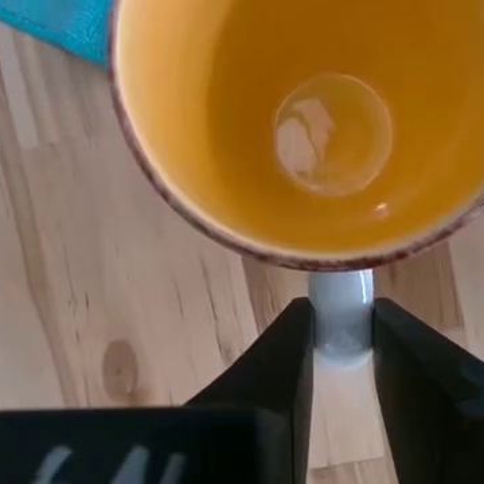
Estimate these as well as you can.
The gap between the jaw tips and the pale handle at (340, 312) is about 1.2 centimetres.
